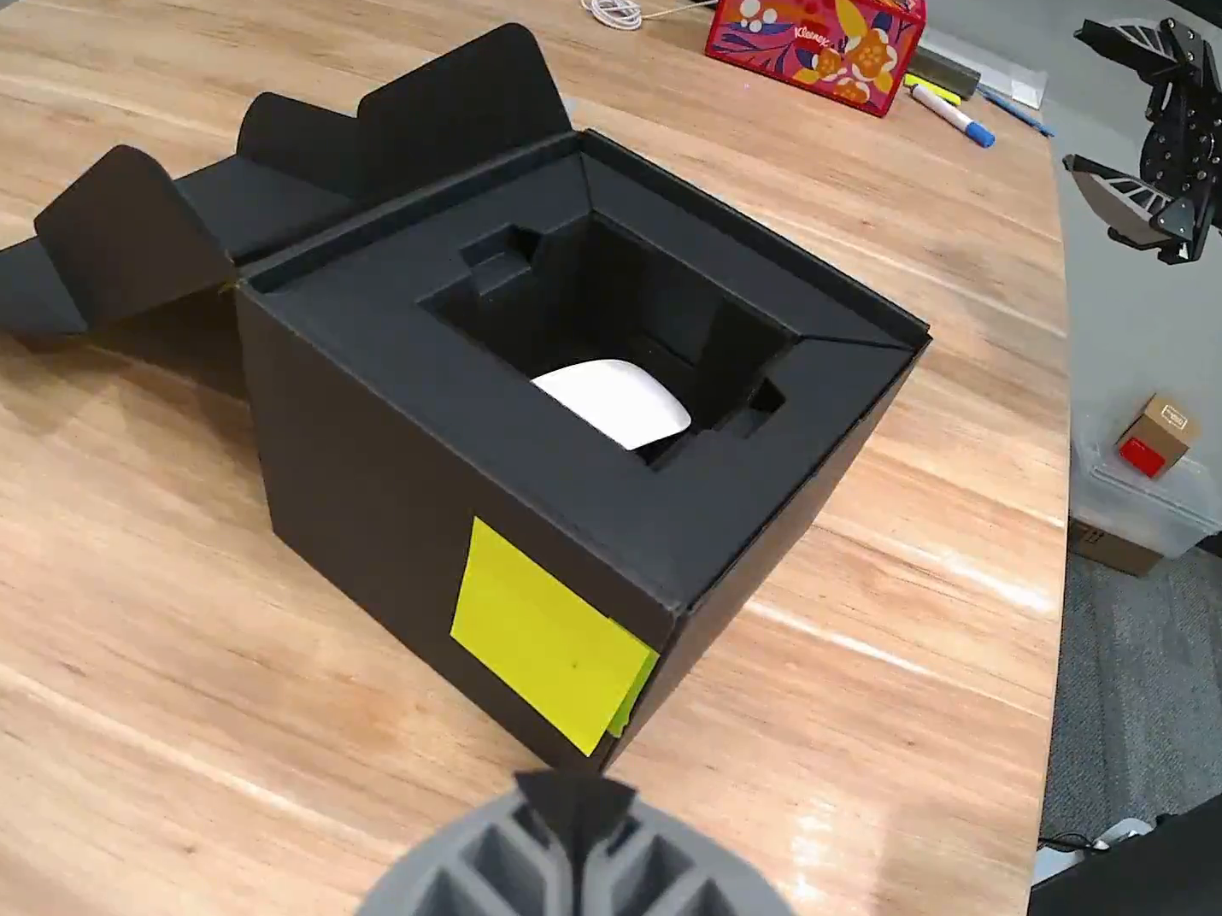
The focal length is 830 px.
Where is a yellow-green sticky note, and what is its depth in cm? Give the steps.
Location: (574, 666)
Edges: (461, 583), (629, 710)
Span in the image = sqrt((629 - 461)**2 + (710 - 583)**2) = 211 px
Actual span ~ 8.3 cm
Depth = focal length * actual span / span in the image = 830 * 8.3 / 211 = 32.6 cm
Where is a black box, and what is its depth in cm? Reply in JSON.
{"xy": [552, 566], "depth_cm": 28.8}
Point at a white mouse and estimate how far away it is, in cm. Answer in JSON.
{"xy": [605, 390], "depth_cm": 39.7}
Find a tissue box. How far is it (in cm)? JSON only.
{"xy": [795, 25], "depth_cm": 87.4}
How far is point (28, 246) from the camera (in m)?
0.514
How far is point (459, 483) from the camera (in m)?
0.294
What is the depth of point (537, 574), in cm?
29.6
